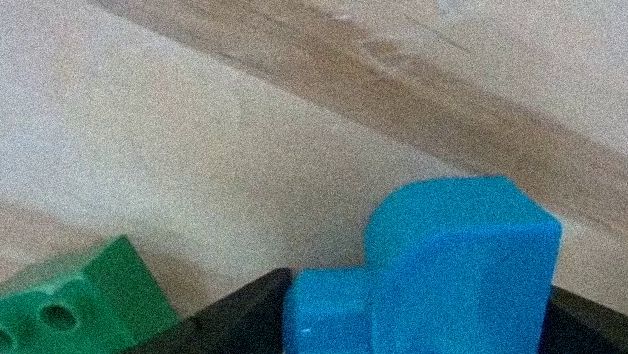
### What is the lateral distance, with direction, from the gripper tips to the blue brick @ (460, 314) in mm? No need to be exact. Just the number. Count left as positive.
-9

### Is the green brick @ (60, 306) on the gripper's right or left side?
left

